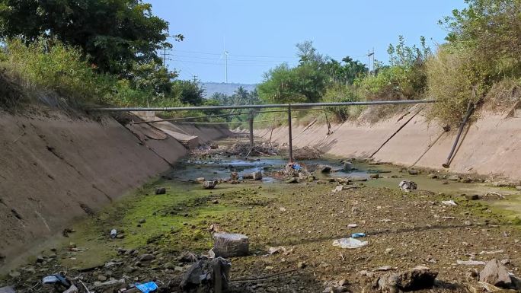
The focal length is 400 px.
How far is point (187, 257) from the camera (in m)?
3.695
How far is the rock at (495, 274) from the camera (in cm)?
283.2
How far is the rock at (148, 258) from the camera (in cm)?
372.9
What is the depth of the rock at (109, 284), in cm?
308.4
